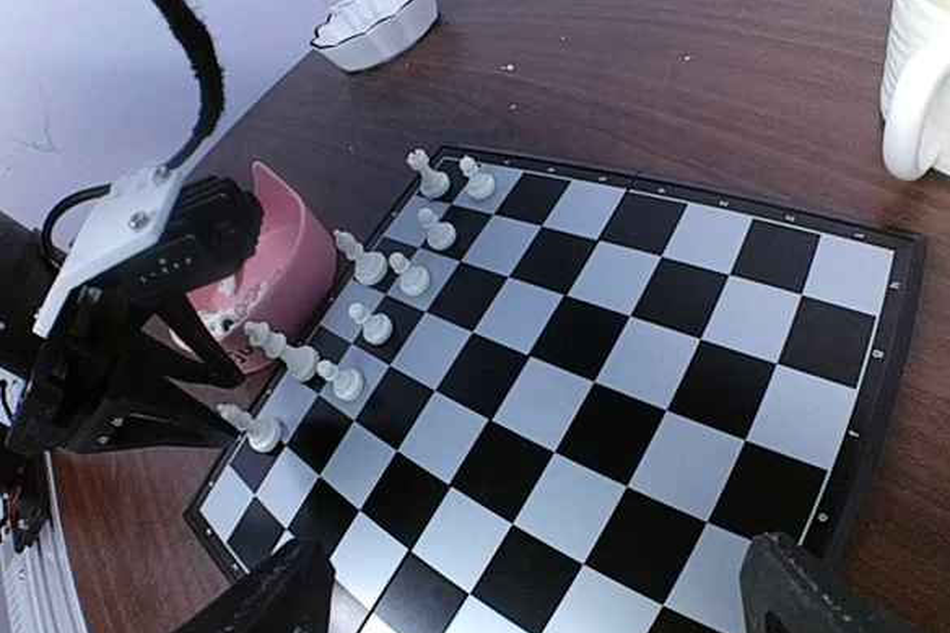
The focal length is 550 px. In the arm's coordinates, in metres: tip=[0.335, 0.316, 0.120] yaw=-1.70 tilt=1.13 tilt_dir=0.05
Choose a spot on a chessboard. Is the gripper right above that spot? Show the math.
Chessboard: at (641, 370)
Spot straight below the gripper: (638, 606)
Offset right in the picture ≈ 0.011 m
Offset up in the picture ≈ 0.089 m
Picture right, in the arm's axes = (cos(yaw), sin(yaw)) = (cos(-1.70), sin(-1.70)) = (-0.129, -0.992)
Picture up, in the arm's axes = (-sin(yaw), cos(yaw)) = (0.992, -0.129)
Move = offset right × picture right + offset up × picture up = 0.011 × (-0.129, -0.992) + 0.089 × (0.992, -0.129) = (0.087, -0.022) m
Goal = tip + move = (0.335, 0.316) + (0.087, -0.022) = (0.422, 0.294) m
Length of the move = √(0.087² + (-0.022)²) = 0.090 m
Lined up (within 0.02 m)? 0.090 ≥ 0.02, so no
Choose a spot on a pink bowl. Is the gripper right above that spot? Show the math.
Pink bowl: at (290, 269)
Spot straight below the gripper: (638, 606)
Offset right in the picture ≈ -0.171 m
Offset up in the picture ≈ 0.177 m
Picture right, in the arm's axes = (cos(yaw), sin(yaw)) = (cos(-1.70), sin(-1.70)) = (-0.129, -0.992)
Picture up, in the arm's axes = (-sin(yaw), cos(yaw)) = (0.992, -0.129)
Move = offset right × picture right + offset up × picture up = -0.171 × (-0.129, -0.992) + 0.177 × (0.992, -0.129) = (0.198, 0.147) m
Goal = tip + move = (0.335, 0.316) + (0.198, 0.147) = (0.533, 0.463) m
Length of the move = √(0.198² + 0.147²) = 0.247 m
Lined up (within 0.02 m)? 0.247 ≥ 0.02, so no
